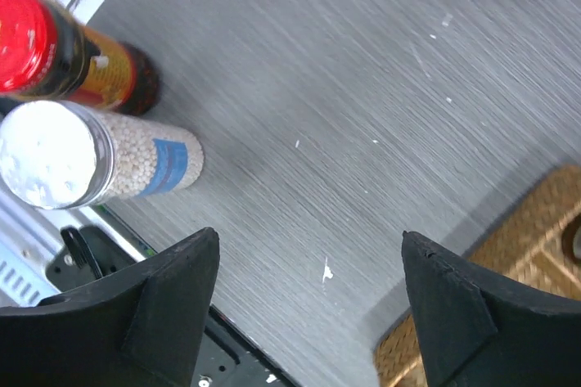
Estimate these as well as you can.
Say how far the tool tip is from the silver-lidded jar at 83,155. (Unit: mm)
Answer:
125
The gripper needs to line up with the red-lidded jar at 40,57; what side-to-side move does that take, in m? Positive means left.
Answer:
0.148
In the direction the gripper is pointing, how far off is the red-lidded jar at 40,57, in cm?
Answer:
10.1
